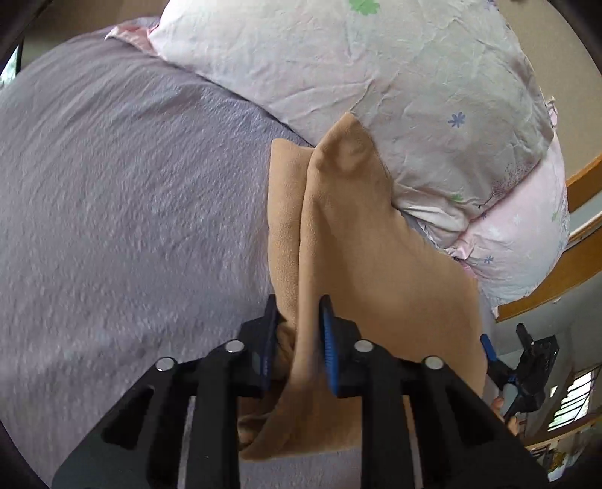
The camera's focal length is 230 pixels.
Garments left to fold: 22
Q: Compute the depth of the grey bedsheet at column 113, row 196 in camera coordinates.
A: Roughly 8.9 centimetres.
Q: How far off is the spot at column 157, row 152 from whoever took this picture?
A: Roughly 11.4 centimetres.
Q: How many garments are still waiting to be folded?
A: 22 garments
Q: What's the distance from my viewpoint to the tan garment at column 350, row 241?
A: Roughly 16.7 centimetres.
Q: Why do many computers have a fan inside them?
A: The fan moves air through the computer to keep its parts from overheating.
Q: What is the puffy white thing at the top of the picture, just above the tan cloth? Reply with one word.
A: Pillow
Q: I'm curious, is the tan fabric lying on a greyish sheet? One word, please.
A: Yes
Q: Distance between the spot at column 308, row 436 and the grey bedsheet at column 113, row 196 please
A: Roughly 15.6 centimetres.
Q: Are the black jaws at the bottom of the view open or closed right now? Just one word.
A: Open
